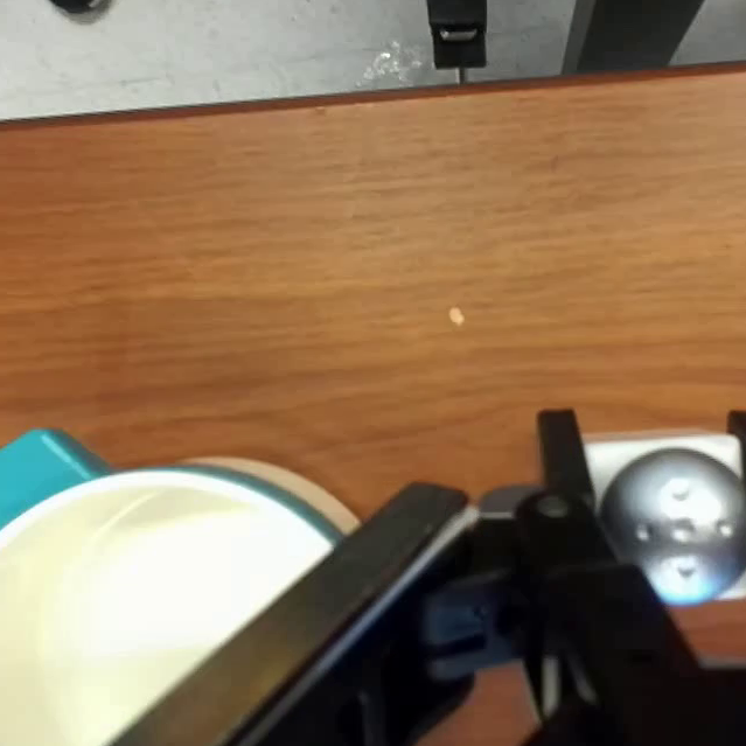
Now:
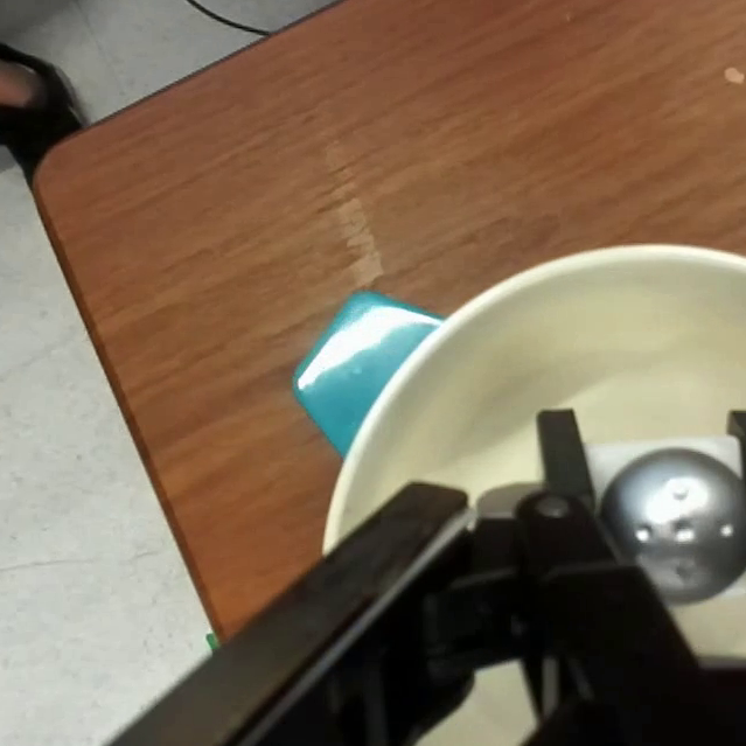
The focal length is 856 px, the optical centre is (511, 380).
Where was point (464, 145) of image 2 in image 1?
[233, 281]
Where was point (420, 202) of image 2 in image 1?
[181, 313]
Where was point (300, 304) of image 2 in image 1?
[56, 354]
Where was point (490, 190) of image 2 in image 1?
[239, 327]
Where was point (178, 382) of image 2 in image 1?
out of view
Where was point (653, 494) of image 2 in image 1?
moved
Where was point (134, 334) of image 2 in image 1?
out of view
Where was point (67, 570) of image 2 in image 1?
out of view
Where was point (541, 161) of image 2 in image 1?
[287, 320]
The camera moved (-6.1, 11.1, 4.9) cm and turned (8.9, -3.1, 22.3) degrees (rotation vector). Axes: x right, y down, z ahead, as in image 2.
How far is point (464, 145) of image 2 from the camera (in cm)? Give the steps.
In image 1: (233, 281)
Lens distortion: small
Without the rotation = (233, 281) rotated by (-8.9, 3.1, -22.3) degrees = (290, 514)
Parallax in y = 514 - 145 = 369 px
Pixels from centre = 514 - 380 = 134 px
Depth = (focal length × move down - pixels from centre × move ahead) / parallax = (856 × 11.1 - 134 × 4.9) / 369 = (9501.6 - 656.6) / 369 = 8845 / 369 = 24.0 cm
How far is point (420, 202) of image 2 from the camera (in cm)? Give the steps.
In image 1: (181, 313)
Lens distortion: small
Without the rotation = (181, 313) rotated by (-8.9, 3.1, -22.3) degrees = (254, 564)
Parallax in y = 564 - 202 = 362 px
Pixels from centre = 564 - 380 = 184 px
Depth = (focal length × move down - pixels from centre × move ahead) / parallax = (856 × 11.1 - 184 × 4.9) / 362 = (9501.6 - 901.6) / 362 = 8600 / 362 = 23.8 cm
